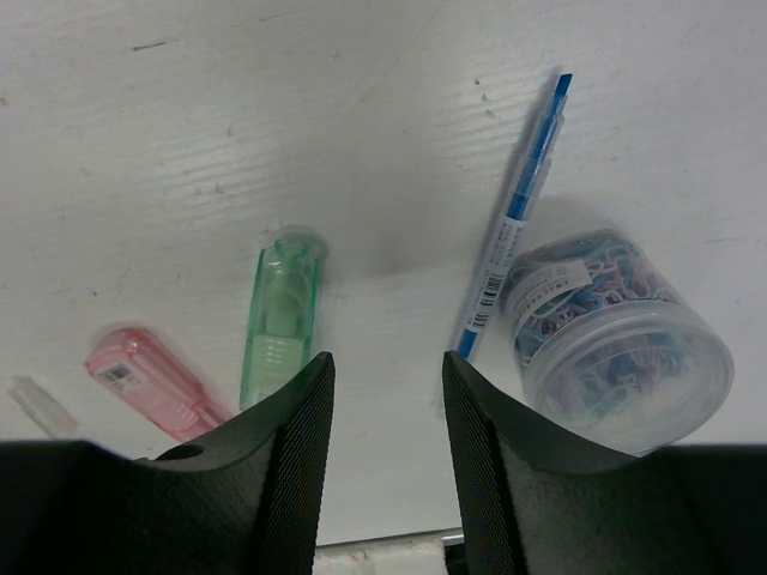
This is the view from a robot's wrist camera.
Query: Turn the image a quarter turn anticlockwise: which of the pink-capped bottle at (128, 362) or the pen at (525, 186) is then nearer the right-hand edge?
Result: the pink-capped bottle
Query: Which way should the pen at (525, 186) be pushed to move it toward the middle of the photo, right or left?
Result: left
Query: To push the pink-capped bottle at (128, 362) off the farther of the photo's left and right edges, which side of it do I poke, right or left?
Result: left
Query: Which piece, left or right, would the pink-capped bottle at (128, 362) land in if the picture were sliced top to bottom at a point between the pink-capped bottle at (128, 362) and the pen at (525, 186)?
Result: left
